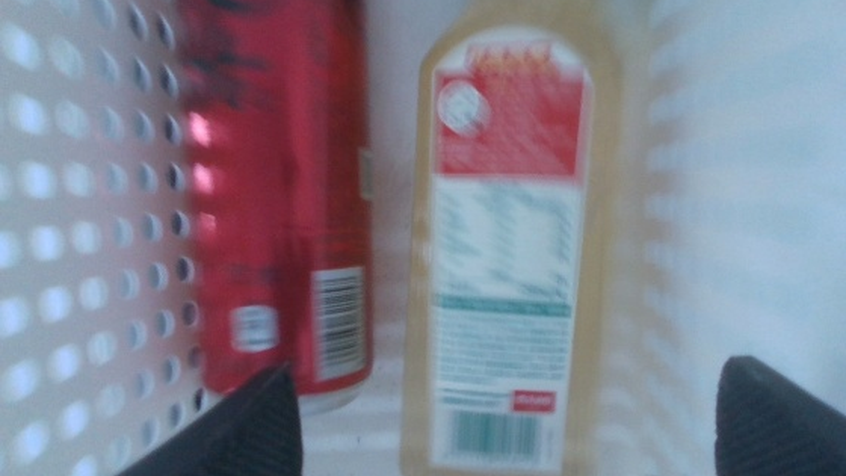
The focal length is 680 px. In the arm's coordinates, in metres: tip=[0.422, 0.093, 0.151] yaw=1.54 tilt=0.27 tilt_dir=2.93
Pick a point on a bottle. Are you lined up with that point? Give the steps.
Bottle: pixel (518, 74)
Going straight down, the gripper lands at: (484, 318)
Error right in the picture ~ 0.012 m
Error up in the picture ~ 0.070 m
Picture right, in the arm's axes = (cos(yaw), sin(yaw)) = (cos(1.54), sin(1.54)) = (0.031, 1.000)
Picture up, in the arm's axes = (-sin(yaw), cos(yaw)) = (-1.000, 0.031)
Move = error right * picture right + error up * picture up = 0.012 * (0.031, 1.000) + 0.070 * (-1.000, 0.031) = (-0.070, 0.014) m
Target = tip + move = (0.422, 0.093) + (-0.070, 0.014) = (0.352, 0.107) m
Length of the move = sqrt((-0.070)**2 + 0.014**2) = 0.071 m
Lined up (within 0.02 m)? 0.071 >= 0.02, so no
